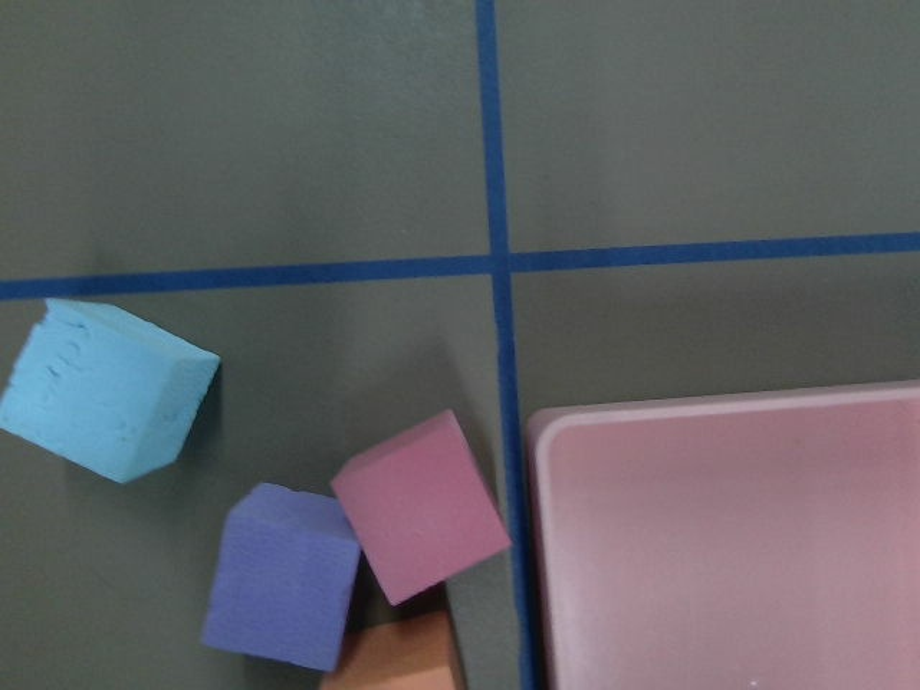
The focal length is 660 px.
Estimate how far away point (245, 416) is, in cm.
34.5
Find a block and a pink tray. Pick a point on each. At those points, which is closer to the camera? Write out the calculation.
Block: at (107, 388), depth ≈ 28.8 cm
Pink tray: at (729, 539), depth ≈ 35.2 cm
Comparison: 28.8 < 35.2
Closer: block
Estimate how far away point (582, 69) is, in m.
0.350
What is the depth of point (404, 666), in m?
0.302
